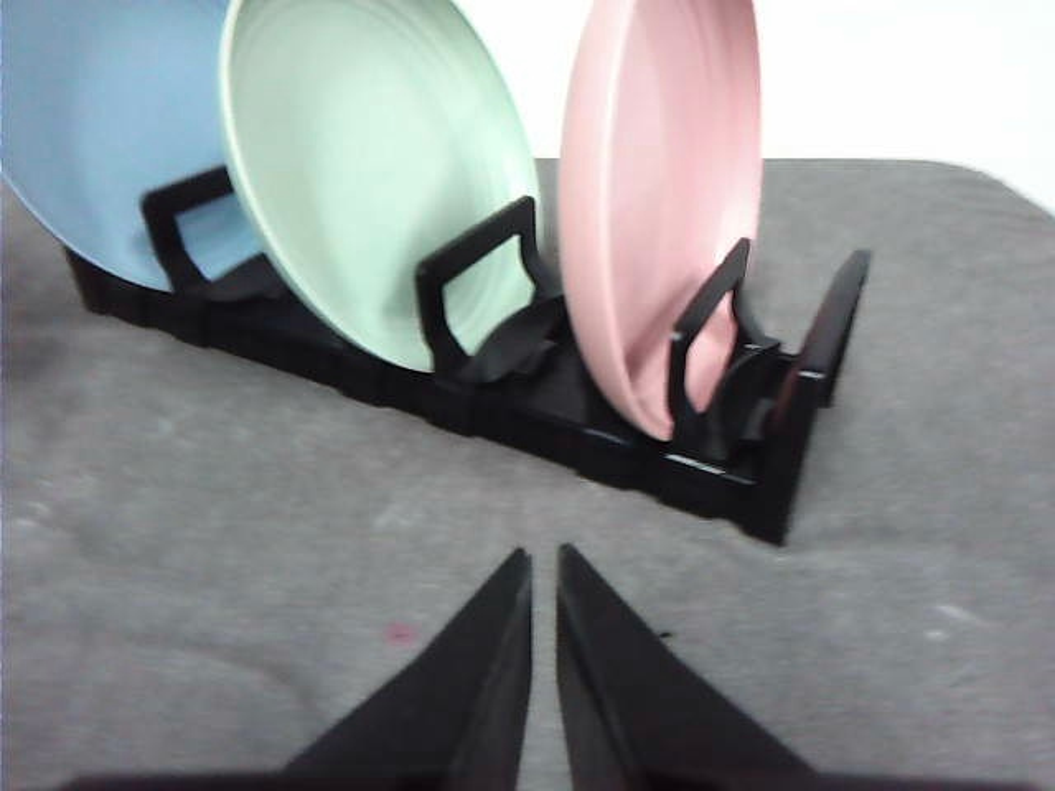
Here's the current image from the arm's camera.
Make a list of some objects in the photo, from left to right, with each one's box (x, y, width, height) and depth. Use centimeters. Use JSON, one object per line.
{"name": "blue plate", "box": [2, 0, 258, 290], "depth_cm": 39.8}
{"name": "black dish rack", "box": [68, 168, 802, 376], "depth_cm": 36.2}
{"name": "light green plate", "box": [221, 0, 316, 371], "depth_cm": 36.3}
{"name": "pink plate", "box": [559, 0, 204, 440], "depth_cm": 33.2}

